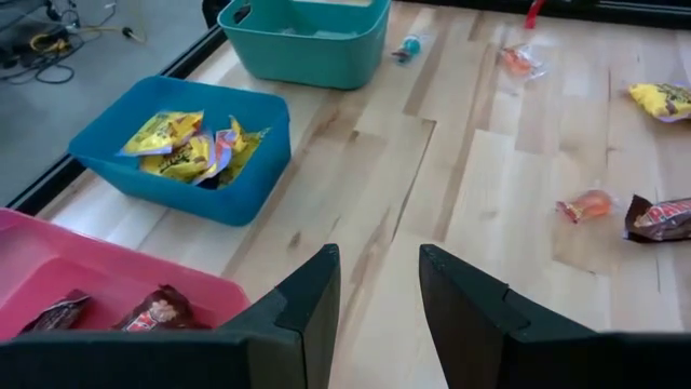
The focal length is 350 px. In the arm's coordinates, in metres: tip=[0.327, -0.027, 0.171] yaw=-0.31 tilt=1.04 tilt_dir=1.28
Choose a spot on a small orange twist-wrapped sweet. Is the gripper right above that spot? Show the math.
Small orange twist-wrapped sweet: pixel (591, 205)
Where the gripper would land: (371, 384)
Error right in the image ~ 0.204 m
Error up in the image ~ 0.139 m
Image right, in the arm's axes = (cos(yaw), sin(yaw)) = (cos(-0.31), sin(-0.31)) = (0.952, -0.305)
Image up, in the arm's axes = (-sin(yaw), cos(yaw)) = (0.305, 0.952)
Move = error right * image right + error up * image up = 0.204 * (0.952, -0.305) + 0.139 * (0.305, 0.952) = (0.237, 0.070) m
Goal = tip + move = (0.327, -0.027) + (0.237, 0.070) = (0.564, 0.043) m
Distance to move = sqrt(0.237**2 + 0.070**2) = 0.247 m
Lined up (within 0.02 m)? 0.247 >= 0.02, so no
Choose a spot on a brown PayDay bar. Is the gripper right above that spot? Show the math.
Brown PayDay bar: pixel (659, 222)
Where the gripper would land: (371, 384)
Error right in the image ~ 0.236 m
Error up in the image ~ 0.108 m
Image right, in the arm's axes = (cos(yaw), sin(yaw)) = (cos(-0.31), sin(-0.31)) = (0.952, -0.305)
Image up, in the arm's axes = (-sin(yaw), cos(yaw)) = (0.305, 0.952)
Move = error right * image right + error up * image up = 0.236 * (0.952, -0.305) + 0.108 * (0.305, 0.952) = (0.258, 0.031) m
Goal = tip + move = (0.327, -0.027) + (0.258, 0.031) = (0.585, 0.004) m
Distance to move = sqrt(0.258**2 + 0.031**2) = 0.260 m
Lined up (within 0.02 m)? 0.260 >= 0.02, so no
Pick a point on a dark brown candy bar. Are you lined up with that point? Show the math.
Dark brown candy bar: pixel (58, 317)
Where the gripper would land: (371, 384)
Error right in the image ~ -0.242 m
Error up in the image ~ 0.045 m
Image right, in the arm's axes = (cos(yaw), sin(yaw)) = (cos(-0.31), sin(-0.31)) = (0.952, -0.305)
Image up, in the arm's axes = (-sin(yaw), cos(yaw)) = (0.305, 0.952)
Move = error right * image right + error up * image up = -0.242 * (0.952, -0.305) + 0.045 * (0.305, 0.952) = (-0.217, 0.117) m
Goal = tip + move = (0.327, -0.027) + (-0.217, 0.117) = (0.110, 0.090) m
Distance to move = sqrt((-0.217)**2 + 0.117**2) = 0.247 m
Lined up (within 0.02 m)? 0.247 >= 0.02, so no
